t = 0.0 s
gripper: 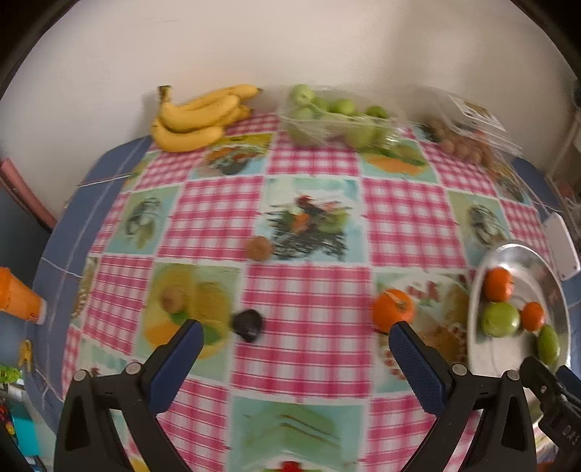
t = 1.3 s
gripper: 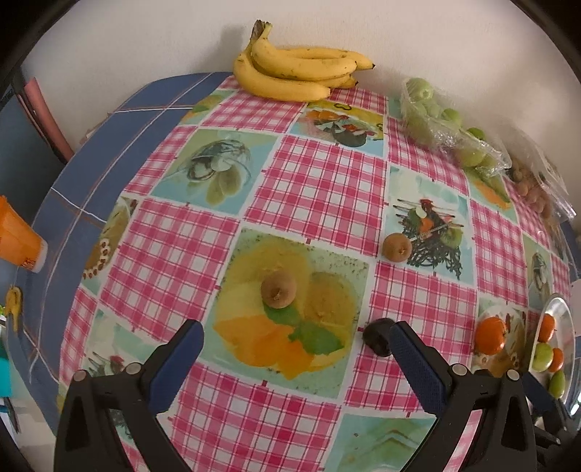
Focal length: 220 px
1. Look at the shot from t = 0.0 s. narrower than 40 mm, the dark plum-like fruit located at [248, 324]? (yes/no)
yes
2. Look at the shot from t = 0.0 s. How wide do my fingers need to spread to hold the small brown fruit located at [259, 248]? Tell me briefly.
27 mm
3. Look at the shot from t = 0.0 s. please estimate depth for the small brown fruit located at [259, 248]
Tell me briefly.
205 mm or so.
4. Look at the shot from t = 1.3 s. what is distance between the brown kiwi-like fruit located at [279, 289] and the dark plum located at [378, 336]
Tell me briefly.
76 mm or so.
